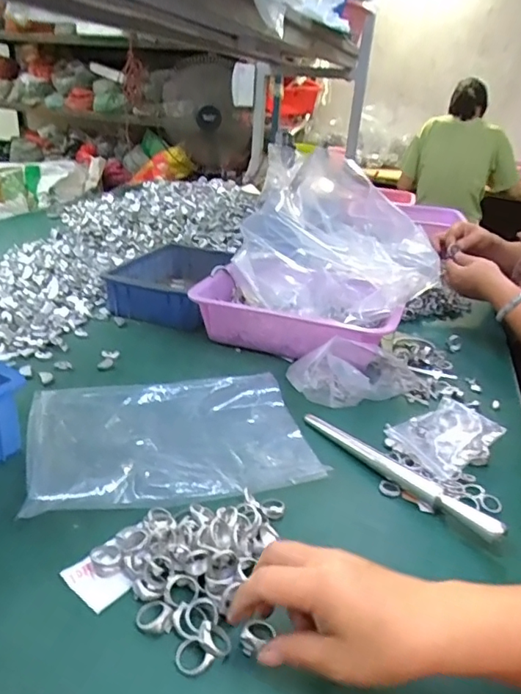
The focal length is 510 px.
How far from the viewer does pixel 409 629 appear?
0.280 metres

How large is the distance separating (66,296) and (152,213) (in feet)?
1.532

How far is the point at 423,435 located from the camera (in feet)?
1.882

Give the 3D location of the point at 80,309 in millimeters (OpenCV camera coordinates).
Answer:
(-302, -63, 851)

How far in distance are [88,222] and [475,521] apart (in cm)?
115.4

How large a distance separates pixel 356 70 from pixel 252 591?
1.670 metres

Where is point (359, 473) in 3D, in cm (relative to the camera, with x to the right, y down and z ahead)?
(10.3, 13.1, 52.6)

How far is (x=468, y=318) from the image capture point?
92.2cm

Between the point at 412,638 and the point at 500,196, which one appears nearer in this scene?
the point at 412,638

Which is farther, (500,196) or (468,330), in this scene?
(500,196)

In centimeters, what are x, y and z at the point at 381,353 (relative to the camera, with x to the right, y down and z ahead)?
(15.6, 0.8, 65.1)

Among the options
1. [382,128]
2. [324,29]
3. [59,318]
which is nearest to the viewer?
[59,318]

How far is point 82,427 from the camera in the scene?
0.557 meters

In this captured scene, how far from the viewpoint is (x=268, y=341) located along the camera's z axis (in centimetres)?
74.8

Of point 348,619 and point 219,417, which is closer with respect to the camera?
point 348,619

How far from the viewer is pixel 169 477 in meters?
0.479

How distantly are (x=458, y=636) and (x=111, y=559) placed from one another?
0.262m

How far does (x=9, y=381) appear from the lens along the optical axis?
0.497 m

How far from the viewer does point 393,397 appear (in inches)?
26.04

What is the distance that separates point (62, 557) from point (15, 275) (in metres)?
0.614

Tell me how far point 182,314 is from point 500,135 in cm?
165.3

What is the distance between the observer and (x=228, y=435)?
22.54 inches

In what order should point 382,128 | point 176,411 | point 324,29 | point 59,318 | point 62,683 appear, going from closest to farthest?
point 62,683, point 176,411, point 59,318, point 324,29, point 382,128
